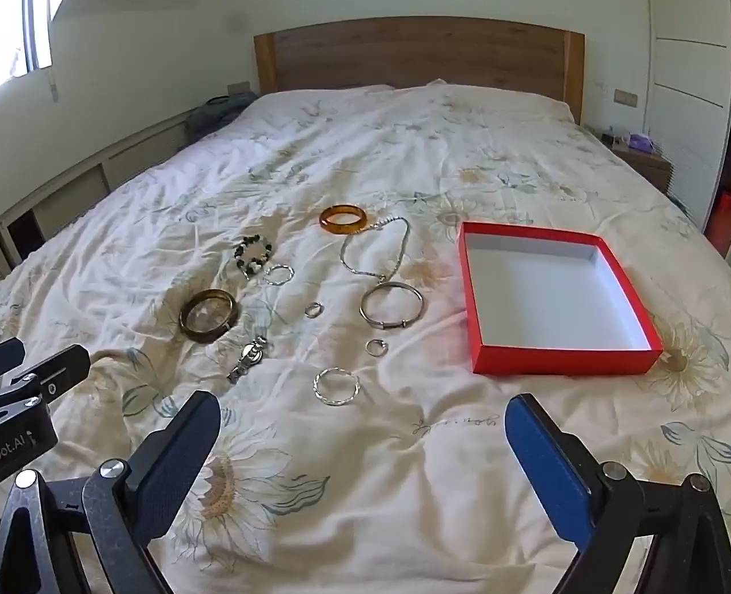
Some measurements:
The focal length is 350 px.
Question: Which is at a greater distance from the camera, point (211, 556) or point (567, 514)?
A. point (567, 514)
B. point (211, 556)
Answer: B. point (211, 556)

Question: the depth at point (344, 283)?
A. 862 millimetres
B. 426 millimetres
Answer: B. 426 millimetres

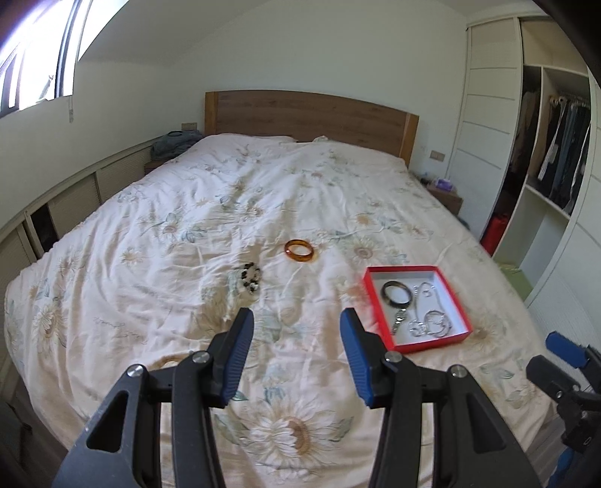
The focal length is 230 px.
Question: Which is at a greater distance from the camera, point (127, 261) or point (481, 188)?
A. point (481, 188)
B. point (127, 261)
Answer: A. point (481, 188)

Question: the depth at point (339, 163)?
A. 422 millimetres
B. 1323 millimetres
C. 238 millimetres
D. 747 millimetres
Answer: B. 1323 millimetres

